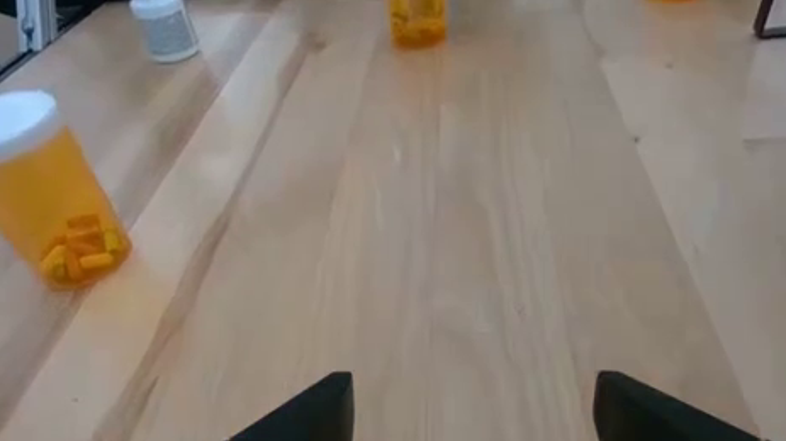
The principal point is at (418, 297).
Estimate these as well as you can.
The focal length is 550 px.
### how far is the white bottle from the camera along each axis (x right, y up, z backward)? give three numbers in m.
(-0.176, 0.175, -0.382)

